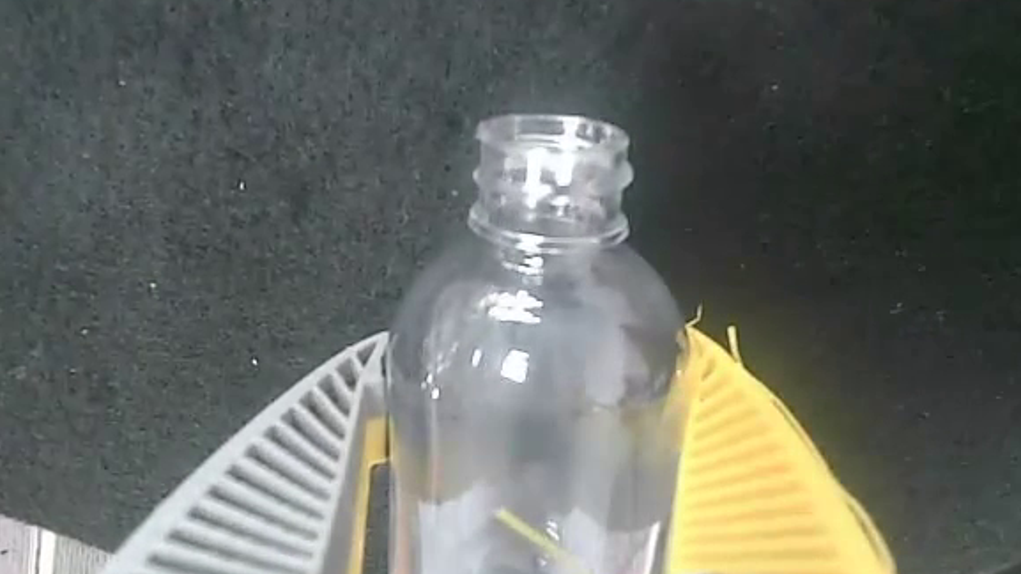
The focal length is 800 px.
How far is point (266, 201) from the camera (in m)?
0.161
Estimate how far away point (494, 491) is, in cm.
10.7
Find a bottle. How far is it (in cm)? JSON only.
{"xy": [538, 415], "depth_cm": 10.4}
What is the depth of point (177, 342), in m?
0.176
